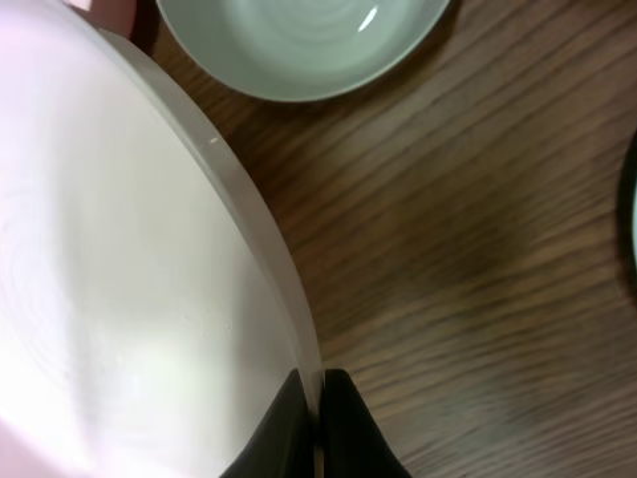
Camera-wise, point (279, 335) or point (633, 219), which is closer? Tell me briefly.
Point (279, 335), I think.
What depth would a depth sensor at the camera report for point (129, 290)? Tell me briefly.
Close to 12.1 centimetres.
Which one's further back, point (187, 380) or point (532, 223)? Tell me briefly.
It's point (532, 223).
the depth at point (567, 429)? Tell me briefly.
It's roughly 20.8 centimetres from the lens.
